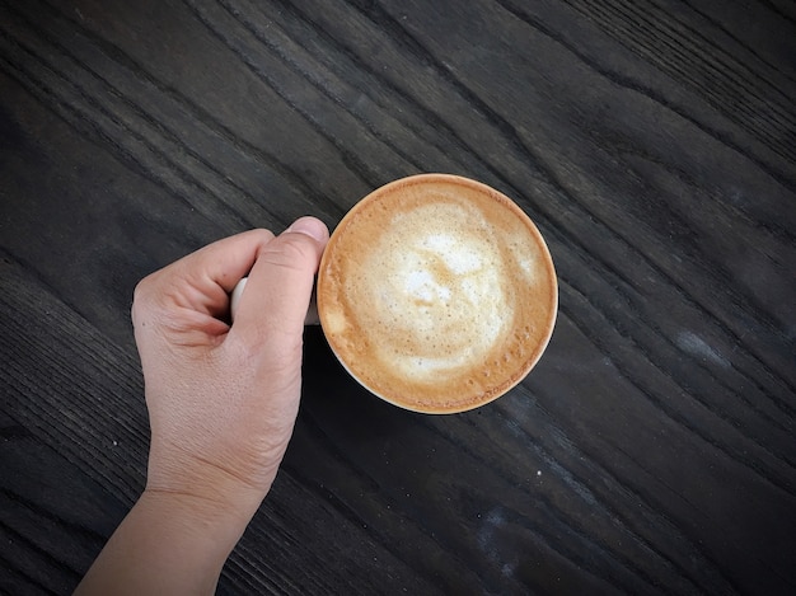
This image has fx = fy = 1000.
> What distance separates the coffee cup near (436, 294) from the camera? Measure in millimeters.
376
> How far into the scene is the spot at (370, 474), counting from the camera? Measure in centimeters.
40.9
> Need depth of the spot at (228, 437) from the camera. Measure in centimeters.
36.2
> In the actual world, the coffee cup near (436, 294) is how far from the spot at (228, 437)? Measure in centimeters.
9.4
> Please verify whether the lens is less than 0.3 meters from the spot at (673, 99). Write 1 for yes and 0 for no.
0
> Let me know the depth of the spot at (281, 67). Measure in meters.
0.406
